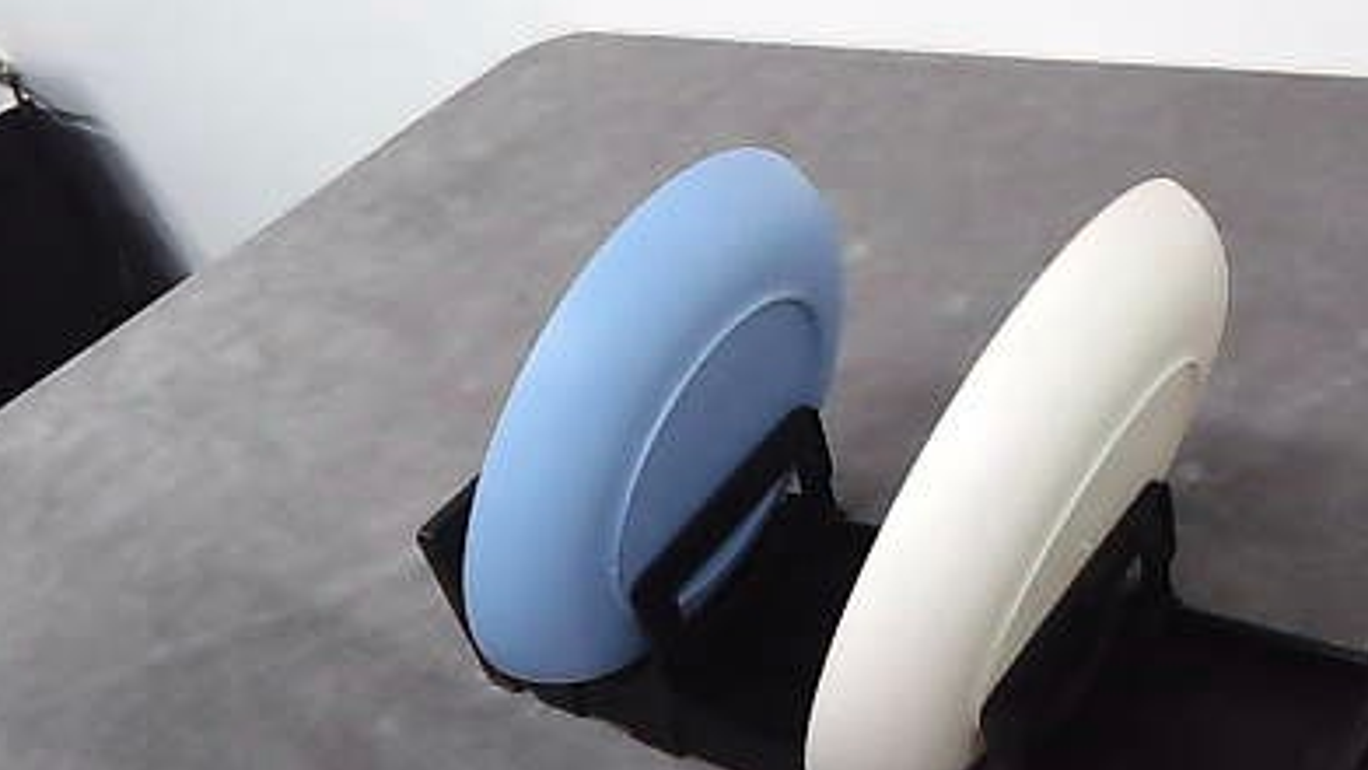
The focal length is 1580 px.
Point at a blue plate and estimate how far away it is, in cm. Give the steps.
Pixel: (694, 330)
Edge pixels: (480, 646), (809, 184)
Size in pixels = √((809 - 480)² + (646 - 184)²) = 567 px
Actual size ≈ 18.4 cm
Depth = focal length · actual size / size in pixels = 1580 · 18.4 / 567 = 51.3 cm
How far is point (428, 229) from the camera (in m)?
0.95
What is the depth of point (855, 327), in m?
0.74
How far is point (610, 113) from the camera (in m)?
1.01
